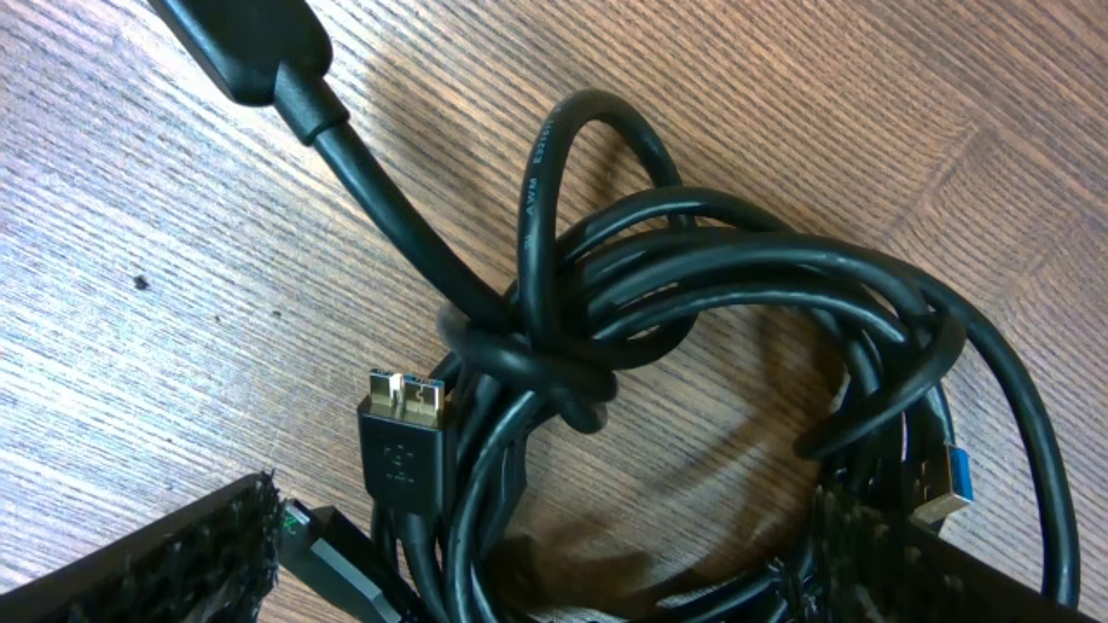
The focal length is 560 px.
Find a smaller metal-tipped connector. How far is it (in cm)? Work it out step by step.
Location: (944, 485)
Opposite edges: (942, 449), (942, 518)
Span in the image = 518 - 449 = 69 px
Real span: about 1.4 cm
Depth = focal length * real span / span in the image = 560 * 1.4 / 69 = 11.4 cm
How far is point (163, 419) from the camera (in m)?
0.13
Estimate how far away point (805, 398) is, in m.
0.14
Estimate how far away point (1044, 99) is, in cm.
13.1
